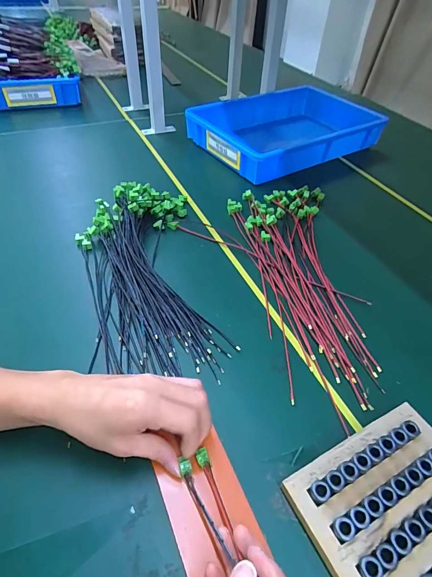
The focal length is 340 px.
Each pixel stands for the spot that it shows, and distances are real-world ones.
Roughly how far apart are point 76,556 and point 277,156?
689mm

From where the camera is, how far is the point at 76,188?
0.664 meters

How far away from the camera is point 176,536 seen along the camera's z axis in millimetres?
304

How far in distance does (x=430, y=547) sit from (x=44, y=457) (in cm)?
36.0

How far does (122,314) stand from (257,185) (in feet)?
1.403

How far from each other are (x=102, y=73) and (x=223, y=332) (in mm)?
1084

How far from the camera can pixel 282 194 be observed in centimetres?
69.0

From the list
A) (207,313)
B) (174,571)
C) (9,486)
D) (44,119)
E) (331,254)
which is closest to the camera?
(174,571)

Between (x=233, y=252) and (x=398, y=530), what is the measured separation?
0.407m

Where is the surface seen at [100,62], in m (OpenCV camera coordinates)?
(-0.371, -0.724, 1.095)

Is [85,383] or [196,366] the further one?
[196,366]

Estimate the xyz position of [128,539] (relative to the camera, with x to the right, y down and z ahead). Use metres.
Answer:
(-0.078, 0.223, 0.304)

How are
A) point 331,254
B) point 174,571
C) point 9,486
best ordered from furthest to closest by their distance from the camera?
1. point 331,254
2. point 9,486
3. point 174,571

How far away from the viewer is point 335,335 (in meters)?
0.470

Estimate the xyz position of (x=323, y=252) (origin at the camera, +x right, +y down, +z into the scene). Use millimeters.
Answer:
(187, -62, 596)

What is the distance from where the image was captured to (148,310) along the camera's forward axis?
0.476m

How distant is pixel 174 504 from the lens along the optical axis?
12.54 inches

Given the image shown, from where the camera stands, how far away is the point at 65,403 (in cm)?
30.7

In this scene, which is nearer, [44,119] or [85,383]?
[85,383]

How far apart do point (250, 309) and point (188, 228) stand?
0.686ft

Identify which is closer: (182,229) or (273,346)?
(273,346)

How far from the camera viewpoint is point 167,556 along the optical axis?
0.978 feet

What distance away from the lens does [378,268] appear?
1.914 ft
